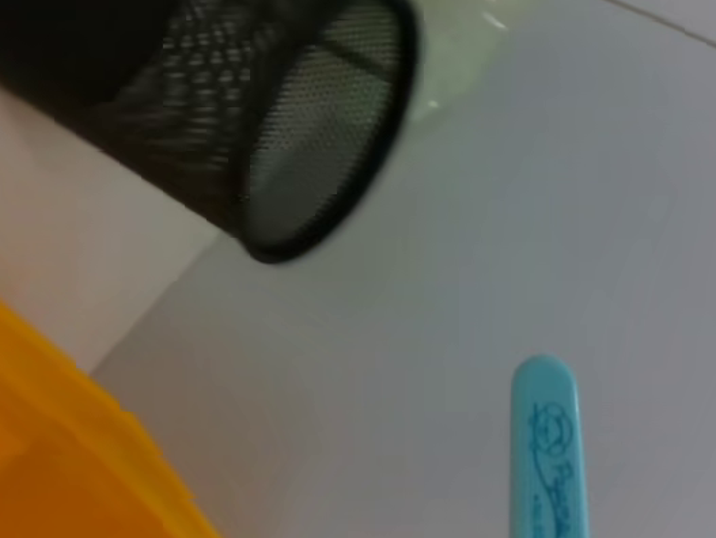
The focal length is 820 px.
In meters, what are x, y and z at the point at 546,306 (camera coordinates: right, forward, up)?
(0.086, 0.379, -0.017)

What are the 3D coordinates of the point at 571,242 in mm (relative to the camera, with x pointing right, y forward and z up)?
(101, 393, 13)

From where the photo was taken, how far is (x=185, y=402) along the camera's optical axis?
0.369 metres

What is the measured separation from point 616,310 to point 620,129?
0.102 m

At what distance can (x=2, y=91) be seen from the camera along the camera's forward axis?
0.252 metres

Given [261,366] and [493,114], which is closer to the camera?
[261,366]

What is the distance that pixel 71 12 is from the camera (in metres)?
0.213

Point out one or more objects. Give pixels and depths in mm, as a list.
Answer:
- pen holder (203, 97): 197 mm

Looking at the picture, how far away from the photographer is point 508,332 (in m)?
0.375

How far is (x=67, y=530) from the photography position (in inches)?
13.15

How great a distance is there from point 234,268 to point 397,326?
84mm

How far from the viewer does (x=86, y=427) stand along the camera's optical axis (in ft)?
0.576

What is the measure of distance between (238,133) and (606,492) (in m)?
0.232

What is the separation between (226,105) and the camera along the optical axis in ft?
0.631

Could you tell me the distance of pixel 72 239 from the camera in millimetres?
316

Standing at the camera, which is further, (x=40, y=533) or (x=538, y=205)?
(x=538, y=205)

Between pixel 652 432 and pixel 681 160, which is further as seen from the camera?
pixel 681 160

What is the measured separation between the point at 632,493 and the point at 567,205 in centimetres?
13.8
